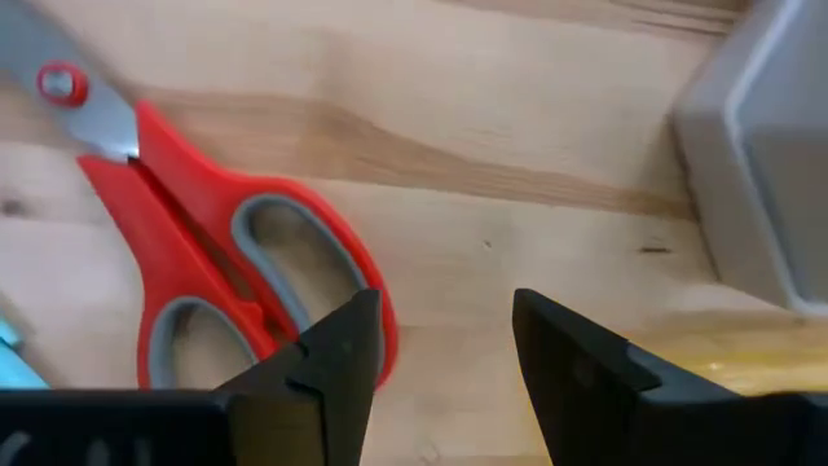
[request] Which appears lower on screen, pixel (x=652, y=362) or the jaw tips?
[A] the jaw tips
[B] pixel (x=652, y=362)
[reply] B
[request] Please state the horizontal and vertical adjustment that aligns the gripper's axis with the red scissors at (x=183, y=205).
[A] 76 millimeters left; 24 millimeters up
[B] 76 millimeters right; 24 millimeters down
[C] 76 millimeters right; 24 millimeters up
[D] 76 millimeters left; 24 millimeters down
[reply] A
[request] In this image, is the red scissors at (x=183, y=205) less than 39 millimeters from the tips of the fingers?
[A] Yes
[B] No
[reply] B
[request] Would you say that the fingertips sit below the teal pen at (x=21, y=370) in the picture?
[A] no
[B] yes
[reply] A
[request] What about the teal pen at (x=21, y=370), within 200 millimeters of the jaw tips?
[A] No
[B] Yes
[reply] B
